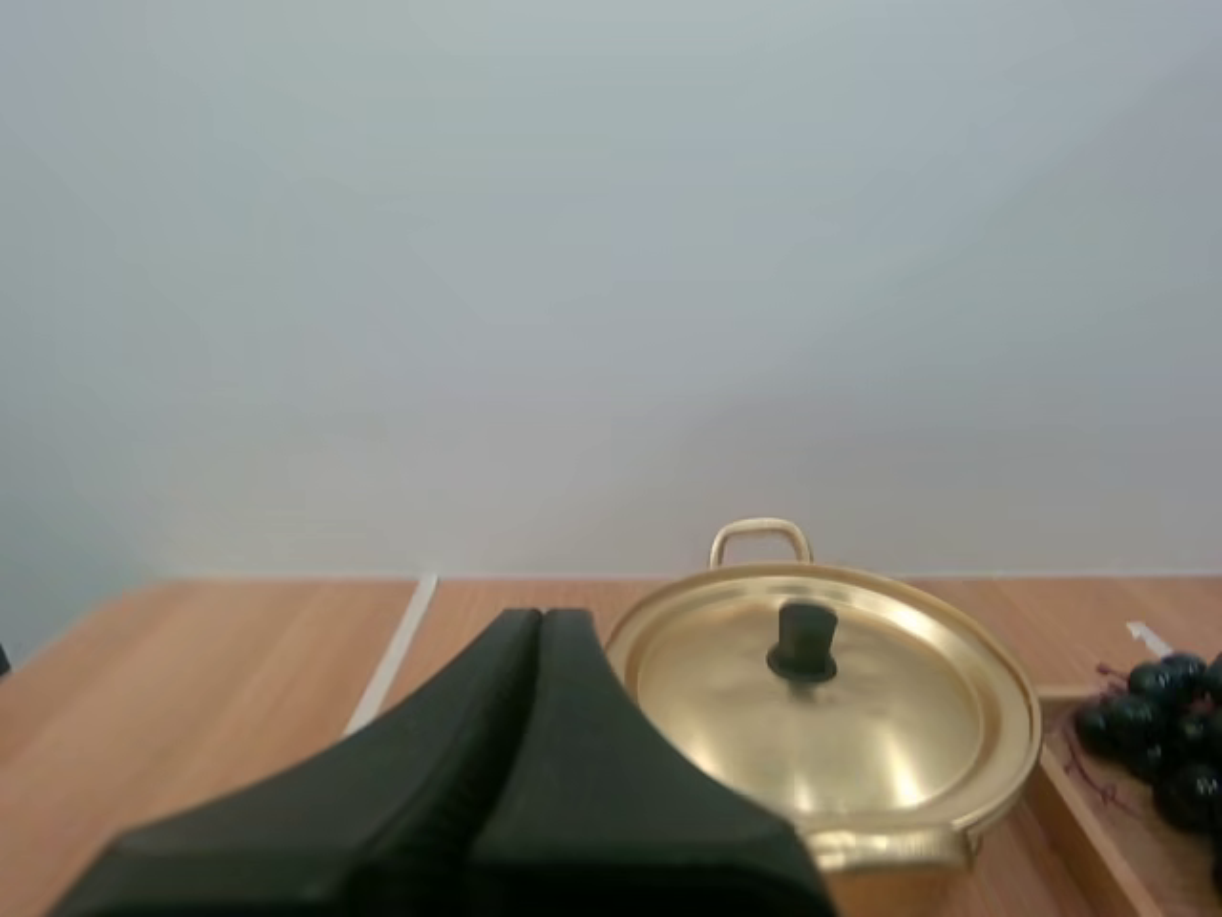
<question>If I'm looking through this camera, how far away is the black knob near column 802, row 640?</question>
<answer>From the viewpoint of this photo, the black knob near column 802, row 640 is 28.4 cm away.</answer>
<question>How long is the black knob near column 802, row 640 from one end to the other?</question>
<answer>Measured end to end, the black knob near column 802, row 640 is approximately 3.1 cm.</answer>
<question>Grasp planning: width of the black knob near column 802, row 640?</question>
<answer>The breadth of the black knob near column 802, row 640 is about 2.1 cm.</answer>
